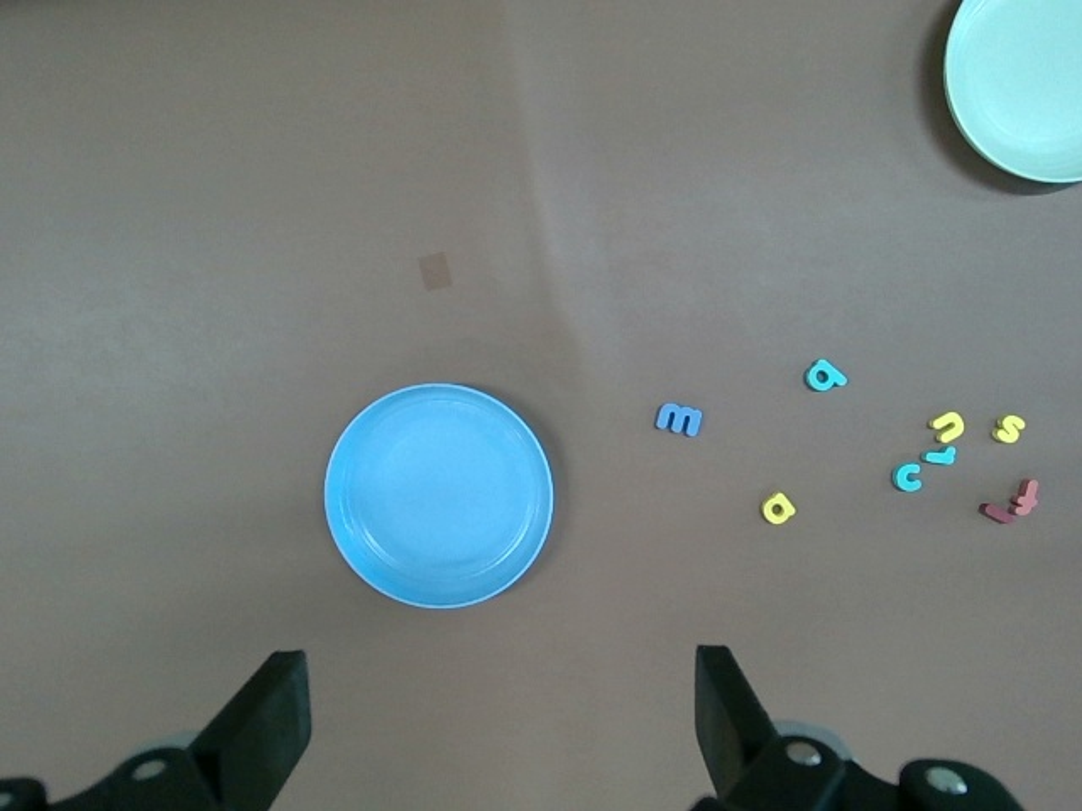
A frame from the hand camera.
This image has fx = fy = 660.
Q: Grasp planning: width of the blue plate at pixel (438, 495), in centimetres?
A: 19.8 centimetres.
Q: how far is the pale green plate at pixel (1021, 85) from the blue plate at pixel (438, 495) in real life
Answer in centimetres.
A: 61.0 centimetres.
